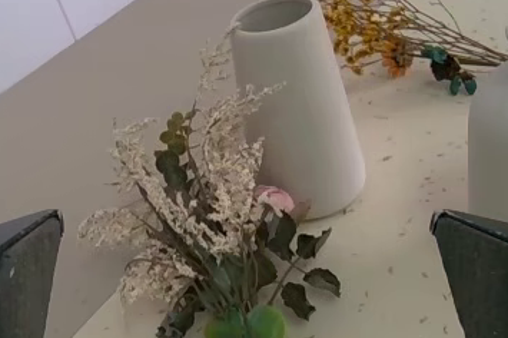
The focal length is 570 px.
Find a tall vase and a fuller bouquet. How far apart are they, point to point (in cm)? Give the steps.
Tall vase: at (281, 42), depth ≈ 32.1 cm
Fuller bouquet: at (223, 254), depth ≈ 32.6 cm
Gap across the image ≈ 12.6 cm
Depth gap = 32.6 - 32.1 = 0.5 cm
Distance = √(gap across the image² + depth gap²) = √(12.6² + 0.5²) = 12.6 cm
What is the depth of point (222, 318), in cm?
31.3
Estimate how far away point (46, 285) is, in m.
0.094
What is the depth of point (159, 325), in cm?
34.3
